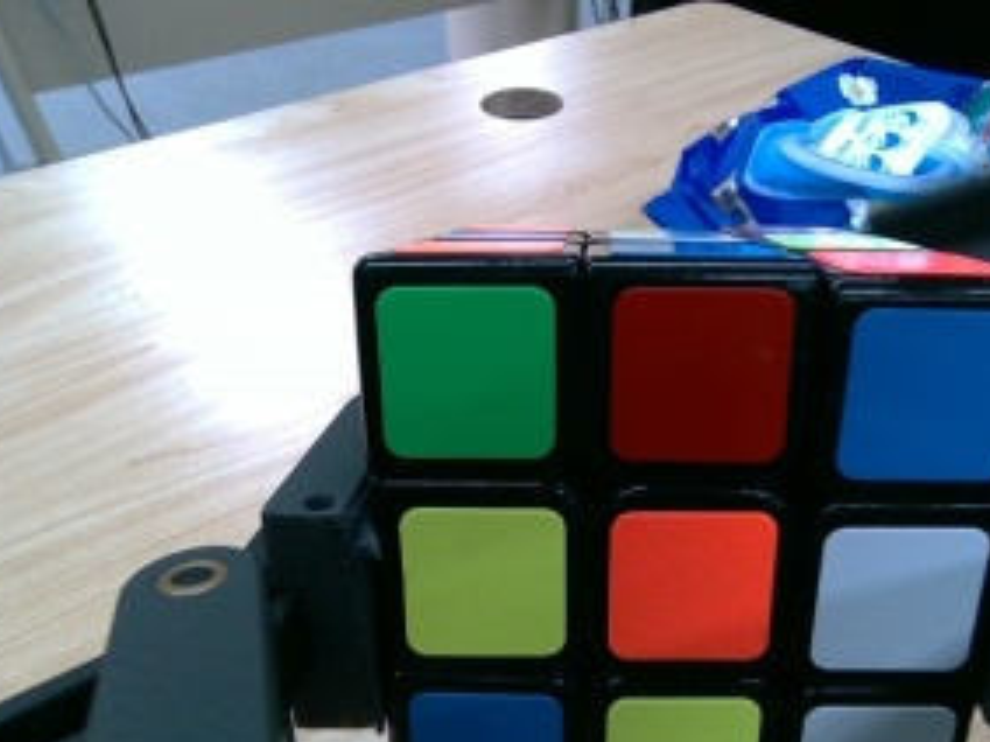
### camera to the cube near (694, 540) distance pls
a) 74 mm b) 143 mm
a) 74 mm

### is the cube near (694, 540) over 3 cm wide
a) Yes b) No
b) No

